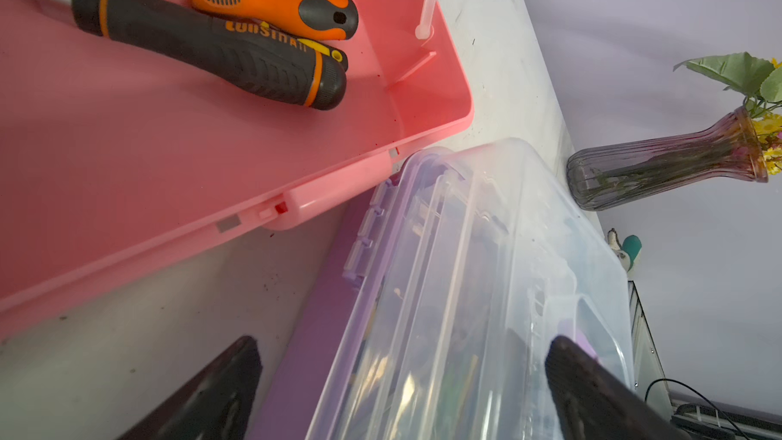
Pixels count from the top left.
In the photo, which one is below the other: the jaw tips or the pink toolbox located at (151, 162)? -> the jaw tips
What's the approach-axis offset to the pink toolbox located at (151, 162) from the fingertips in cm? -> 6.5 cm
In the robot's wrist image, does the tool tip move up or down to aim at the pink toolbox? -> up
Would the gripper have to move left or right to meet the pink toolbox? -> left
